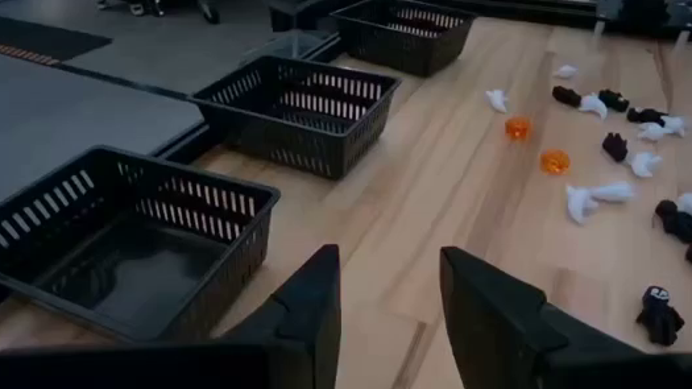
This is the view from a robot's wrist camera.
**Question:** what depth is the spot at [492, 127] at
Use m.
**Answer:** 0.410 meters.

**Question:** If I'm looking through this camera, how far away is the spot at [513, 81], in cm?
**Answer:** 48.8 centimeters.

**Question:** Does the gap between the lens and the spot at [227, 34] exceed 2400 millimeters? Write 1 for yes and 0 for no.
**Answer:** 1

